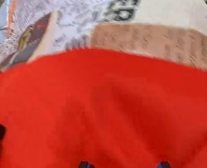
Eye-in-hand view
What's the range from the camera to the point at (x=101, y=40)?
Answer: 18.5 cm
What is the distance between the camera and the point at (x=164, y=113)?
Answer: 10.9 cm
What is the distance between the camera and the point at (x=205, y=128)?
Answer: 9.6 cm
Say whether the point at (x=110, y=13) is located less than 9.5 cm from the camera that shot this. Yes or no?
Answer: no
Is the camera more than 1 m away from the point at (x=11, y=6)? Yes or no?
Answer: no
